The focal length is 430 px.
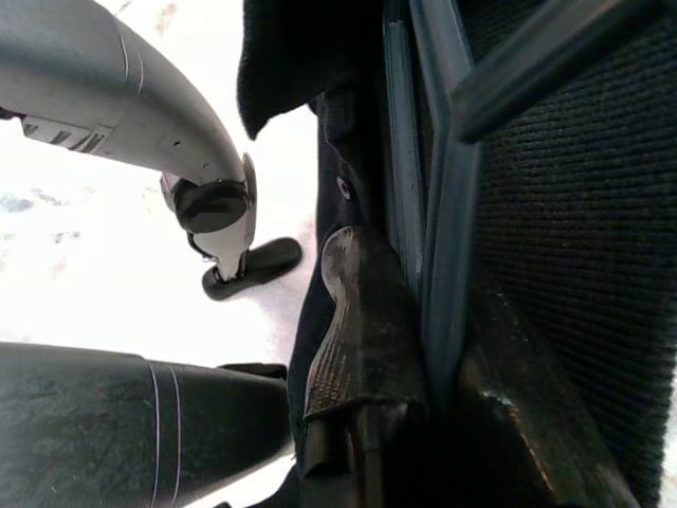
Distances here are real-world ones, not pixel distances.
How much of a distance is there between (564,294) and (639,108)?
1.26 inches

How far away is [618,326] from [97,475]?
20.5cm

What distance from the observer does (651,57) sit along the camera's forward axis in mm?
65

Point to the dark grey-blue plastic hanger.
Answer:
[443,189]

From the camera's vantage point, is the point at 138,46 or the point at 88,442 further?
the point at 138,46

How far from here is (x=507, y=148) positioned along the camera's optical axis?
8.3cm

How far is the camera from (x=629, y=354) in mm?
65

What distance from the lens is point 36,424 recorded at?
0.169 metres

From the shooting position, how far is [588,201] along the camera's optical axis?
0.233 ft

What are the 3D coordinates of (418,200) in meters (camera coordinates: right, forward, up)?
(0.015, 0.081, 0.009)

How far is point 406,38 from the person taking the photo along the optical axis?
85 millimetres

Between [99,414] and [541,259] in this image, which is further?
[99,414]

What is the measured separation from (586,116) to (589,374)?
43mm

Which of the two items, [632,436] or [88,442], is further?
[88,442]

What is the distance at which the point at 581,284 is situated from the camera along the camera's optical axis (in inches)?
2.81

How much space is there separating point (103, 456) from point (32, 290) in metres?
0.762

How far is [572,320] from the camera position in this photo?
72 mm

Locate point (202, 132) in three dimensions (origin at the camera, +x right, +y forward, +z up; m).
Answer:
(-0.116, 0.355, 0.098)
